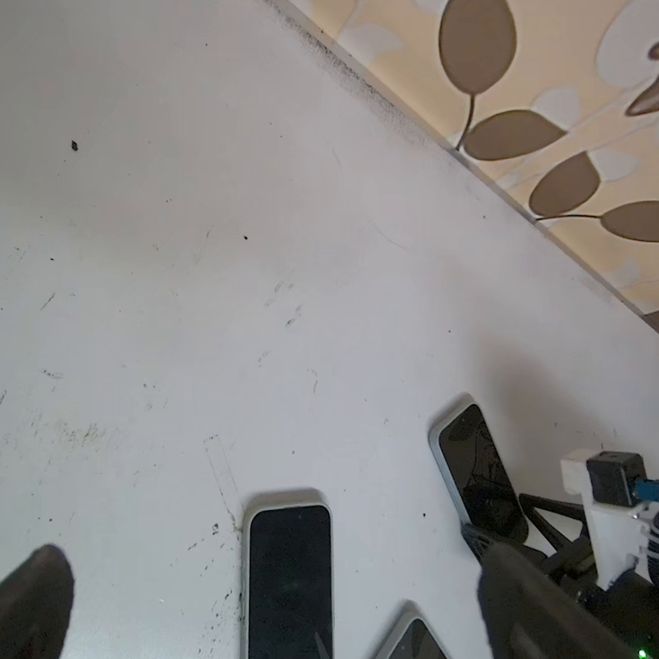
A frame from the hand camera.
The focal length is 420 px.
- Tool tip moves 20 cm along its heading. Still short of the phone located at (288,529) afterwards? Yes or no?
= No.
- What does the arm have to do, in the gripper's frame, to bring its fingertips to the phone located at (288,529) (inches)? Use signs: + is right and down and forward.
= [+0.4, +7.1, +6.4]
